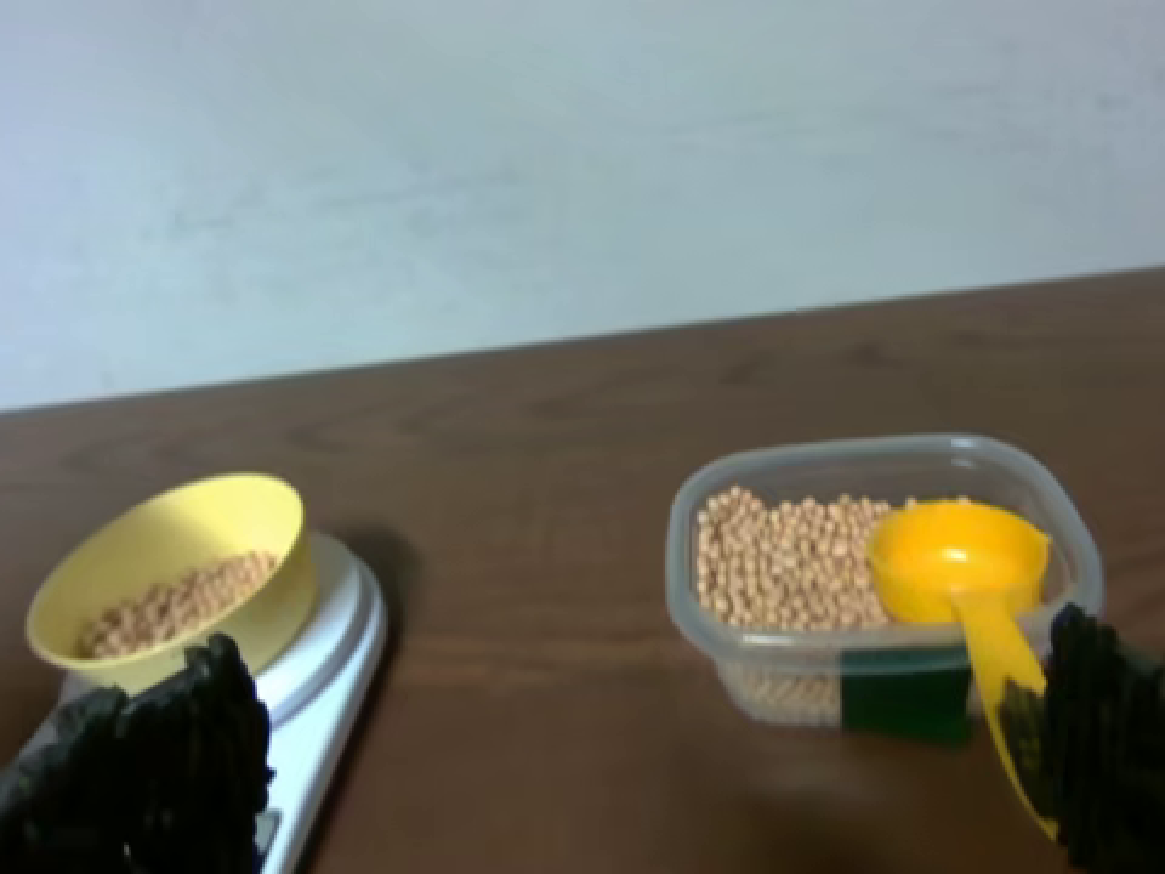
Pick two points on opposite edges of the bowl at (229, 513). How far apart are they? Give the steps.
Actual size ≈ 12.1 cm
Edge pixels: (29, 611), (309, 560)
Size in the image = √((309 - 29)² + (611 - 560)²) = 285 px
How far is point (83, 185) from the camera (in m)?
0.602
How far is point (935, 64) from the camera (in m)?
0.549
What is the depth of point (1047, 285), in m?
0.624
